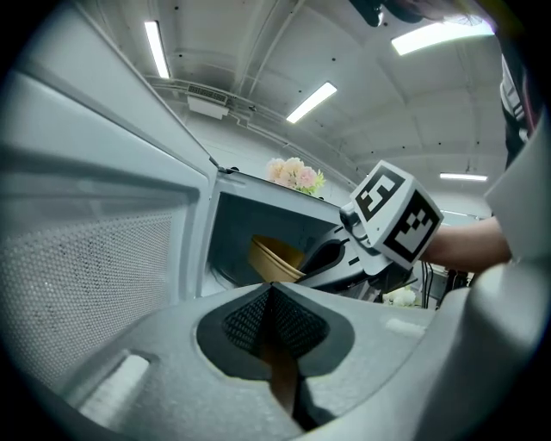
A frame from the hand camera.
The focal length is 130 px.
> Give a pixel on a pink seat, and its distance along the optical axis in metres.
not in the image
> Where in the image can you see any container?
(274, 257)
